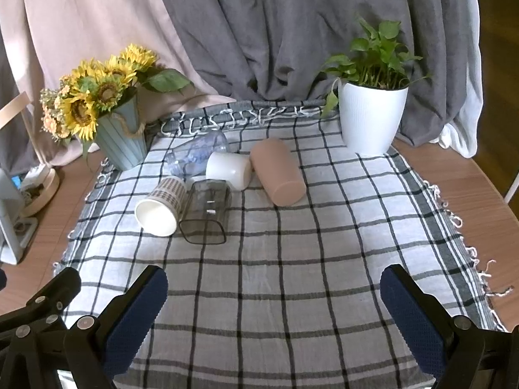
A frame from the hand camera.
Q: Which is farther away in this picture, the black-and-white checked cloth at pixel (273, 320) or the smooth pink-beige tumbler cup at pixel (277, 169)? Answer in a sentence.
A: Of the black-and-white checked cloth at pixel (273, 320) and the smooth pink-beige tumbler cup at pixel (277, 169), the more remote from the camera is the smooth pink-beige tumbler cup.
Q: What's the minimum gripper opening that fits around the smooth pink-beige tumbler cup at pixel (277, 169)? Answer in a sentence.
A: Edge to edge, the smooth pink-beige tumbler cup at pixel (277, 169) spans 6.8 cm.
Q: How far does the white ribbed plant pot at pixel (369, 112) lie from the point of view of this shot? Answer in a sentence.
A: The camera is separated from the white ribbed plant pot at pixel (369, 112) by 44.6 cm.
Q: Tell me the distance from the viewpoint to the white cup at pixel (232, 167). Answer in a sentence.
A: The white cup at pixel (232, 167) appears at a camera distance of 44.0 cm.
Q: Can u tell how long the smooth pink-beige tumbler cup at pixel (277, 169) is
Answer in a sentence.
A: A ruler laid along the smooth pink-beige tumbler cup at pixel (277, 169) would read about 12.6 cm.
